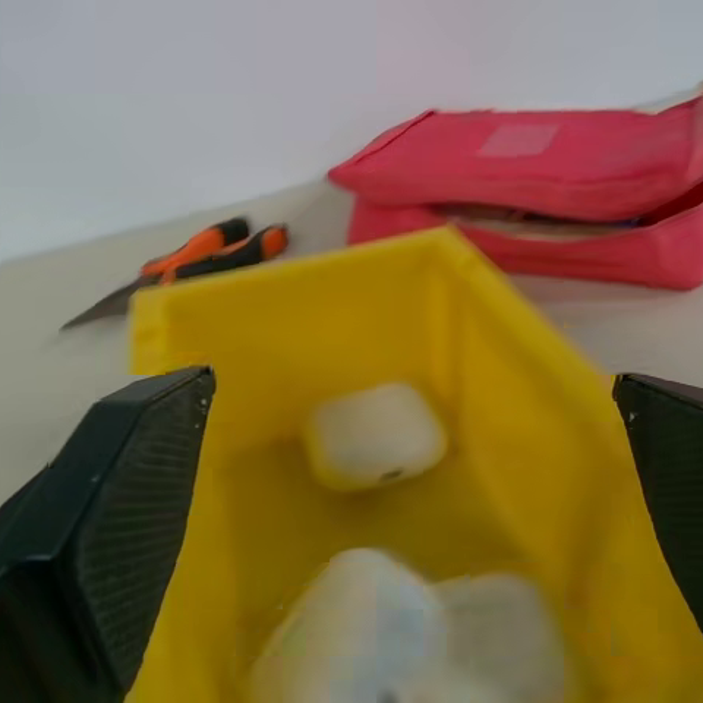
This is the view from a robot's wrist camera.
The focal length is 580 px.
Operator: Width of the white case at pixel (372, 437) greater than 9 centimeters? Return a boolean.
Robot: False
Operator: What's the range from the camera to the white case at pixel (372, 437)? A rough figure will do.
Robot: It's roughly 22 centimeters from the lens.
